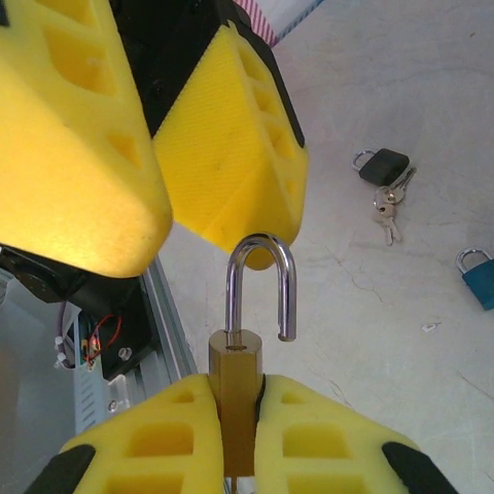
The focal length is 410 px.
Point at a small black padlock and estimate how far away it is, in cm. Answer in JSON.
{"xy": [387, 164], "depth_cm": 33.3}
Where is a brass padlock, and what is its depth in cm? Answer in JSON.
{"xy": [234, 347], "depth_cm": 8.4}
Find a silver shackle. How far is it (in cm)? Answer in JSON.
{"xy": [287, 280], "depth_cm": 8.7}
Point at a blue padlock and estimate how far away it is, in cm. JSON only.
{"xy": [493, 282], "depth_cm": 23.4}
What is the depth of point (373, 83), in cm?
43.0
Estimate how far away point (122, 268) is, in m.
0.065
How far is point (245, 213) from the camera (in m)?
0.101
